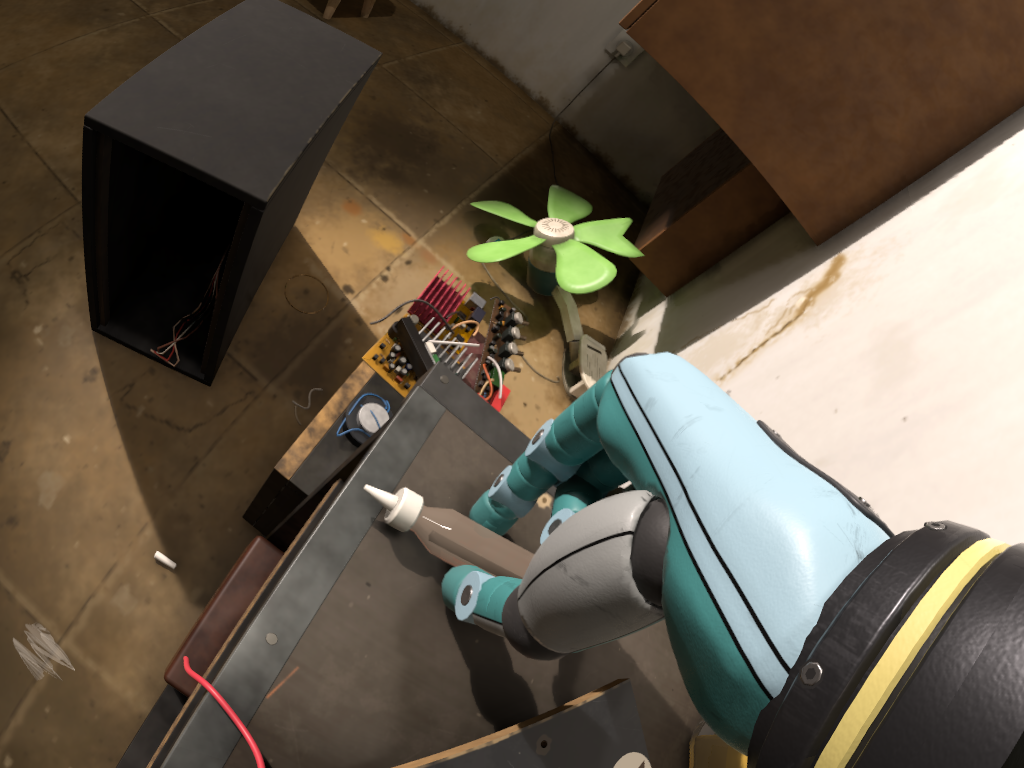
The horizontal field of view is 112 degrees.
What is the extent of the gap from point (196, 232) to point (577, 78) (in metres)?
1.189

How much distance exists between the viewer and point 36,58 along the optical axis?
52.5cm

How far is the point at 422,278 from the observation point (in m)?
0.857

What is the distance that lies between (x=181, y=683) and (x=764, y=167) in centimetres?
89.0

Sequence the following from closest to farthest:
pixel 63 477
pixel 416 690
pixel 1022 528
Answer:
pixel 416 690
pixel 1022 528
pixel 63 477

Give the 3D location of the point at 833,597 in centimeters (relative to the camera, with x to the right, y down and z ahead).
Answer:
(4.5, 3.0, 6.0)

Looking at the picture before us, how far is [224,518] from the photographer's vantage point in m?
0.518

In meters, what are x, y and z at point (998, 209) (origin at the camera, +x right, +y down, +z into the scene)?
(0.527, -0.189, 0.374)

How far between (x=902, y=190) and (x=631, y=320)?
2.115 feet

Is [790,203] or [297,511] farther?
[790,203]

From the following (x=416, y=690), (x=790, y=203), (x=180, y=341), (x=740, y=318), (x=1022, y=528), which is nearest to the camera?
(x=416, y=690)

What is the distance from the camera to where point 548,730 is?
0.141 meters

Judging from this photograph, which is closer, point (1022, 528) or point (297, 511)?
point (1022, 528)

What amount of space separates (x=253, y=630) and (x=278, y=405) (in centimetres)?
52.9

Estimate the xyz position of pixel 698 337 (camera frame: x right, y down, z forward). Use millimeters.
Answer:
(298, -74, 803)

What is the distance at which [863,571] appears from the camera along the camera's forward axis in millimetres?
60

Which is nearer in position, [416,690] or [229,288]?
[416,690]

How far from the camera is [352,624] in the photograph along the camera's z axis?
15.6 centimetres

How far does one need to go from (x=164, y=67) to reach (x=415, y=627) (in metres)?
0.473

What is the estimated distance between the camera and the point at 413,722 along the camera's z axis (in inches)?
5.92

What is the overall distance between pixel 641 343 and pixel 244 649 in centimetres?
92.7

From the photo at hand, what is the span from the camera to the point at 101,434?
46.2cm

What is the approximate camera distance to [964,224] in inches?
16.32
